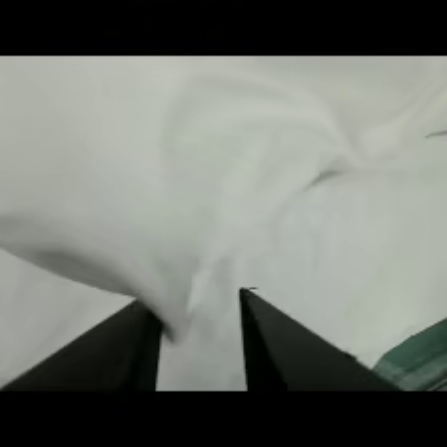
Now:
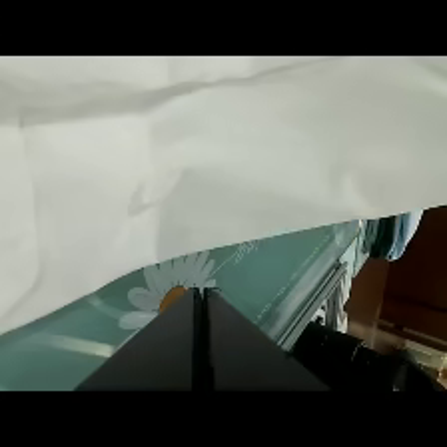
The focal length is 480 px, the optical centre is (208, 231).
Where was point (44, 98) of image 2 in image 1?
[430, 93]
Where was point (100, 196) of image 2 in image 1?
[423, 175]
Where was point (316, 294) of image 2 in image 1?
out of view
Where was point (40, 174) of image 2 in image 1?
[404, 145]
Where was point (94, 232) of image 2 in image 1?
[408, 201]
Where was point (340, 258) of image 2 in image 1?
out of view
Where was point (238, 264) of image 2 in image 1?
out of view
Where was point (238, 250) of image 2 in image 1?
out of view
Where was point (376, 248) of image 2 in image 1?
out of view
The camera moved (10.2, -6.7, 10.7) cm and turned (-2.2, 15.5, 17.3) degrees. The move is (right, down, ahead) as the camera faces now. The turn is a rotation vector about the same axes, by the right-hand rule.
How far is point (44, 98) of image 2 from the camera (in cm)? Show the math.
Same point in image 1: (430, 93)
Lens distortion: small
With the camera's turn undone = (430, 93) rotated by (2.2, -15.5, -17.3) degrees = (241, 45)
Parallax in x = 241 − 44 = 197 px
Pixels from centre = 241 − 208 = 33 px
Depth = (focal length × move right − pixels from centre × move ahead) ÷ parallax = (480 × 10.2 − 33 × 10.7) ÷ 197 = (4896 − 353.1) ÷ 197 = 4542.9 ÷ 197 = 23.1 cm
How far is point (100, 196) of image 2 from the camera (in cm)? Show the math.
Same point in image 1: (423, 175)
Lens distortion: small
With the camera's turn undone = (423, 175) rotated by (2.2, -15.5, -17.3) degrees = (257, 122)
Parallax in x = 257 − 100 = 157 px
Pixels from centre = 257 − 208 = 49 px
Depth = (focal length × move right − pixels from centre × move ahead) ÷ parallax = (480 × 10.2 − 49 × 10.7) ÷ 157 = (4896 − 524.3) ÷ 157 = 4371.7 ÷ 157 = 27.8 cm
